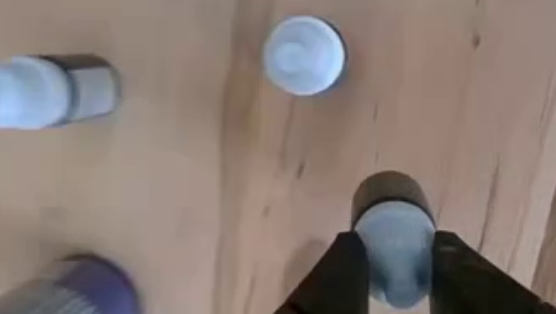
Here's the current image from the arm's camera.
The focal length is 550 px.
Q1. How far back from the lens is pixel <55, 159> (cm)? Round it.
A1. 18 centimeters.

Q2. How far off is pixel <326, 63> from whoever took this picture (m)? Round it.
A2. 0.12 meters.

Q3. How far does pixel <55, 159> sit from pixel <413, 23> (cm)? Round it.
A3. 11 centimeters.

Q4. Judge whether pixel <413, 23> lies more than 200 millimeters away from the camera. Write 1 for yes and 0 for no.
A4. 0

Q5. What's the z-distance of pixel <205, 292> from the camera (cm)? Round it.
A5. 18 centimeters.

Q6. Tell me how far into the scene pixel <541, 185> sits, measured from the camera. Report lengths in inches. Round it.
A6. 6 inches.

